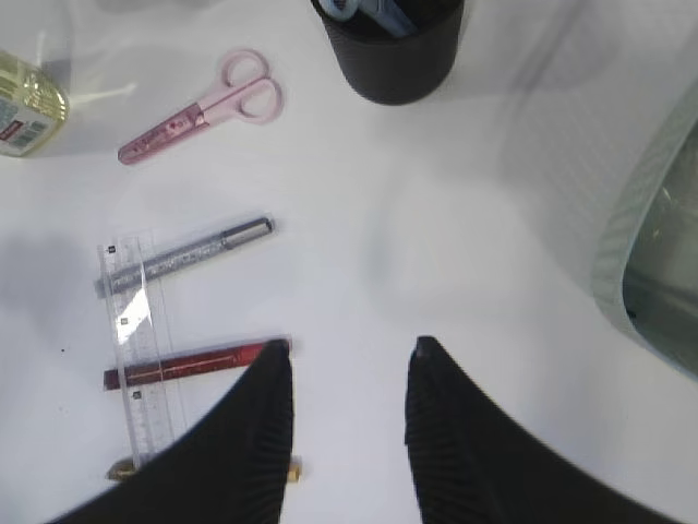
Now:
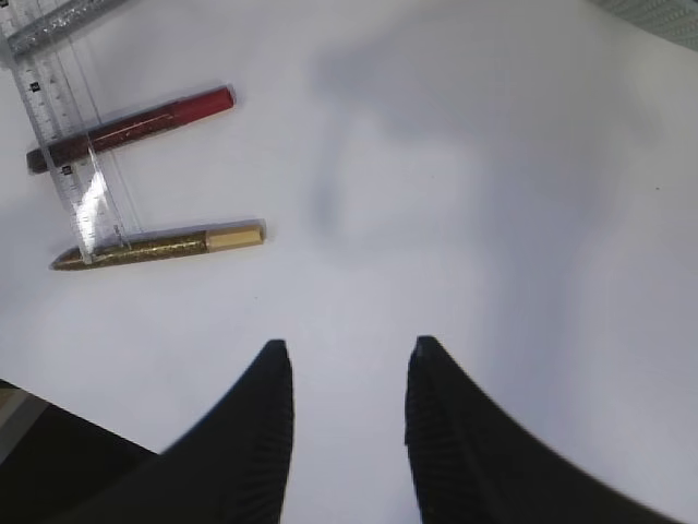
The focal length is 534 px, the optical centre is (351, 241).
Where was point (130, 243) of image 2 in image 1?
hidden
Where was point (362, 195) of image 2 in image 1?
[394, 450]
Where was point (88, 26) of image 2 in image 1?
[177, 272]
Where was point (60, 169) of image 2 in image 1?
[131, 393]
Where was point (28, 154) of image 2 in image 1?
[106, 372]
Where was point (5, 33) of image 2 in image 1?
[108, 273]
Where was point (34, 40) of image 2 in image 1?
[130, 282]
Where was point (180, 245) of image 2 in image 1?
hidden
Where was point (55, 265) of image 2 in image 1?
[109, 475]
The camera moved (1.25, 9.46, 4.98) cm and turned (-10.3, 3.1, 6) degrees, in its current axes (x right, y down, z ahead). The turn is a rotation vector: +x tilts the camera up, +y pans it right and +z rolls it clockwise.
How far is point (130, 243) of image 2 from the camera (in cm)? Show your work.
Match in image 1: hidden, so can't triangulate
Depth ≈ 32.4 cm
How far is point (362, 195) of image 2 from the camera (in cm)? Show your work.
Match in image 1: (394, 450)
Lens distortion: small
Corrected for the turn = (394, 450) rotated by (10.3, -3.1, -6) degrees = (379, 341)
Disparity in y = 341 − 195 = 146 px
Pixels from centre = 341 − 241 = 100 px
Depth = (focal length × move down − pixels from centre × move ahead) ÷ disparity = (534 × 9.46 − 100 × 4.98) ÷ 146 = (5051.64 − 498) ÷ 146 = 4553.64 ÷ 146 = 31.2 cm
